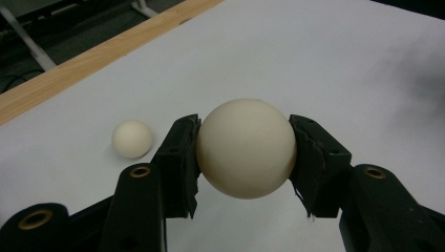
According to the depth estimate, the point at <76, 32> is 155.5 cm from the camera.
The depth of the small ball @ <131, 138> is 22.3 cm.
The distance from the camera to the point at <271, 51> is 34.9 cm.
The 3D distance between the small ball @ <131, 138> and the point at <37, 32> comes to 188.1 cm.
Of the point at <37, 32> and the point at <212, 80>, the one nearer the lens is the point at <212, 80>.
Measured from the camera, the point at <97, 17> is 165.7 cm away.
